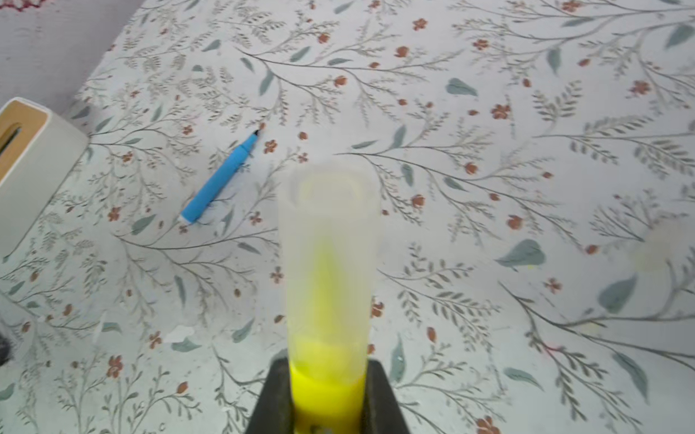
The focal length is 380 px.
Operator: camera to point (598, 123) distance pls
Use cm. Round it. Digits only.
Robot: 31
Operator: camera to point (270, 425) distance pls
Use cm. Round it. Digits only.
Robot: 7
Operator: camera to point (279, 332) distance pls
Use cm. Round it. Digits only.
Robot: 33
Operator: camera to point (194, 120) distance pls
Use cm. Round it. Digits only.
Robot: 45
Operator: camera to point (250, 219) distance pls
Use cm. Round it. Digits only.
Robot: 38
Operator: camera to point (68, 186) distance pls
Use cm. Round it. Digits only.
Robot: 48
